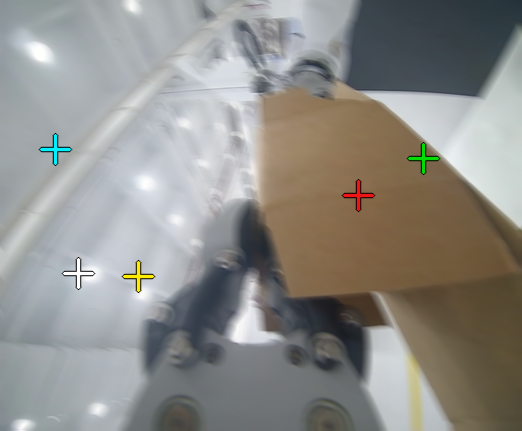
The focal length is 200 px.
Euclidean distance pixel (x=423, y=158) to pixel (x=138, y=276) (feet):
20
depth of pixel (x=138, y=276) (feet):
17
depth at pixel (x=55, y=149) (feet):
11
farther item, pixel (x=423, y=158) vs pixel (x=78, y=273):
pixel (x=78, y=273)
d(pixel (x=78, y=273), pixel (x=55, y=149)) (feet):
8
